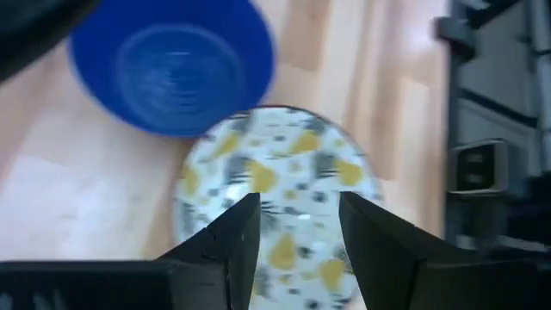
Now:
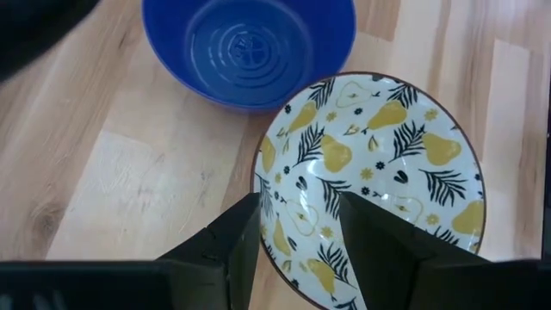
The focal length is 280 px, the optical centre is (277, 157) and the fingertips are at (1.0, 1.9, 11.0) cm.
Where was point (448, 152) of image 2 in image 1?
[356, 175]
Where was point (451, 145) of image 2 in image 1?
[358, 169]
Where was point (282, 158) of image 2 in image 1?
[207, 182]
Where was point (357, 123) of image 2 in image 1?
[279, 149]
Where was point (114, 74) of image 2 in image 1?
[37, 99]
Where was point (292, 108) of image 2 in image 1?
[214, 137]
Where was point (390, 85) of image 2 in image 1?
[304, 117]
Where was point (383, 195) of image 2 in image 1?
[304, 213]
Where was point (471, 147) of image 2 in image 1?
[373, 171]
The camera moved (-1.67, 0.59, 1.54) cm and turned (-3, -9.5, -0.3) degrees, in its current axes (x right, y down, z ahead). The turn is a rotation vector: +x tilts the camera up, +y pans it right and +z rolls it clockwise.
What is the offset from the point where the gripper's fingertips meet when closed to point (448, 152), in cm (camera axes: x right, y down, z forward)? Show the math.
Same point in image 1: (356, 175)
Lens distortion: small, but the parallax is too slight for a reliable depth
Depth by eye ≈ 15.0 cm
Right of the camera ≈ 9.3 cm
Down from the camera ≈ -0.2 cm
From the fingertips = (right, down, depth) - fingertips = (9.3, -0.2, 15.0) - (1.0, 1.9, 11.0) = (8.3, -2.1, 4.0) cm
Would closing now pinch that exact spot? no
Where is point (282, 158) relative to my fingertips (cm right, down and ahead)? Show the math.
Same point in image 1: (207, 182)
Lens distortion: small
With the camera's turn undone = (207, 182) rotated by (3, 9.5, 0.3) degrees = (255, 167)
Disparity in x = 255 - 282 = -27 px
Pixels from centre = 255 - 277 = -22 px
Depth = (focal length · move right - pixels from centre · move ahead) / disparity = (280 · (-1.67) - (-22) · 1.54) / (-27) = (-467.6 - (-33.88)) / (-27) = -433.72 / (-27) = 16.1 cm
Right of the camera = (x - centre x) · depth / focal length = (282 - 277) · 16.1 / 280 = 0.3 cm
Down from the camera = (y - centre y) · depth / focal length = (158 - 157) · 16.1 / 280 = 0.1 cm
From the fingertips = (right, down, depth) - fingertips = (0.3, 0.1, 16.1) - (1.0, 1.9, 11.0) = (-0.7, -1.8, 5.1) cm
Would closing now pinch that exact spot? no
